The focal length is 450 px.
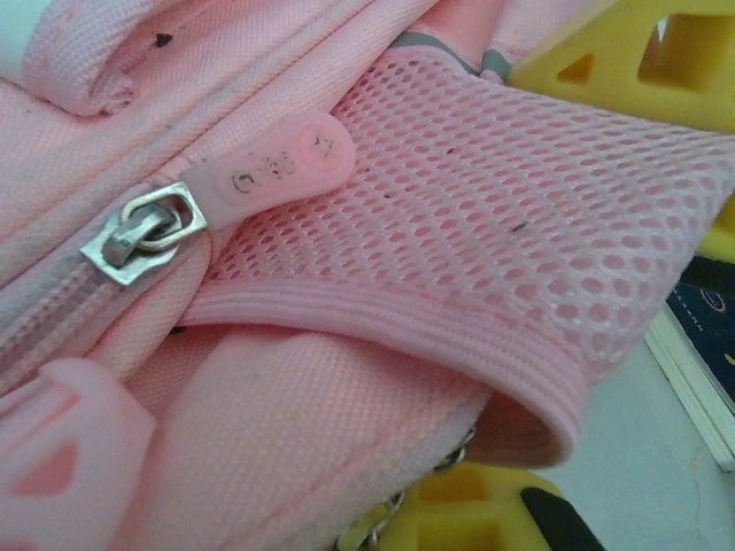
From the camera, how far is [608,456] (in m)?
0.17

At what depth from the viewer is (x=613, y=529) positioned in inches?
5.89

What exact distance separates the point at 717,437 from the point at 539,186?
0.630 ft

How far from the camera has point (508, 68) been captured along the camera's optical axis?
8.5 cm

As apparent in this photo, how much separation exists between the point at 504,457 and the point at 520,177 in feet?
0.13

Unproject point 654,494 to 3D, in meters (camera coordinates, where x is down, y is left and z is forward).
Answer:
(0.081, -0.105, 0.164)

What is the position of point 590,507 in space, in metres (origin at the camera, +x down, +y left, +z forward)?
(0.079, -0.075, 0.151)

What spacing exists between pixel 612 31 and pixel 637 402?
0.16 meters

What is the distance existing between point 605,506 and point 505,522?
0.12 m

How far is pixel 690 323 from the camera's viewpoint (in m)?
0.20

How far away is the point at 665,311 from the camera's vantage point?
0.671 feet

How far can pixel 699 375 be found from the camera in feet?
0.63

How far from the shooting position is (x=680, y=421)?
189mm

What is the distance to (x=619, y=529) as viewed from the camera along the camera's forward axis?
0.493 ft

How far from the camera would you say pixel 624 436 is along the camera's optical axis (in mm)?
173

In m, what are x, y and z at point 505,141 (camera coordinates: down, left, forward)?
(-0.021, -0.021, 0.070)
